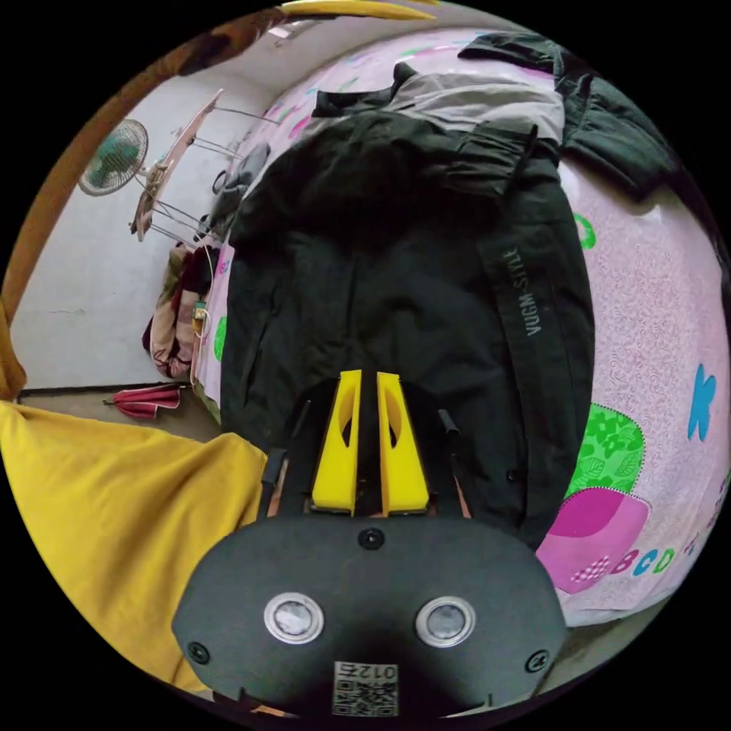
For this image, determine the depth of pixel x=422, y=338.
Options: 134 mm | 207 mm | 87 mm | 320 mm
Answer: 207 mm
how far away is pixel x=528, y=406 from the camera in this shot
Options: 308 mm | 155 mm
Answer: 155 mm
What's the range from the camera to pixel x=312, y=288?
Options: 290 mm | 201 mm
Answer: 290 mm
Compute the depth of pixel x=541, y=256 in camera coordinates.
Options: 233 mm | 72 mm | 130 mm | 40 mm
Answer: 130 mm
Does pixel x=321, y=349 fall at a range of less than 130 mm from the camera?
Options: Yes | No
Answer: No
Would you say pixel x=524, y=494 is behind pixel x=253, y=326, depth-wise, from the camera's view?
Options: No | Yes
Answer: No
